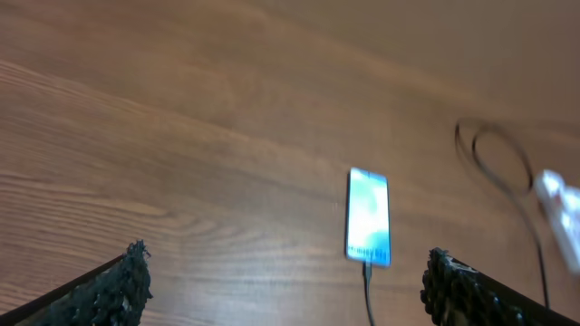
<question>Along the approach vector, what's the offset from the TCP to the phone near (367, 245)?</question>
<answer>285 mm</answer>
<question>How far do the fingertips need to slide left or right to match up with the phone?</question>
<answer>Right 120 mm</answer>
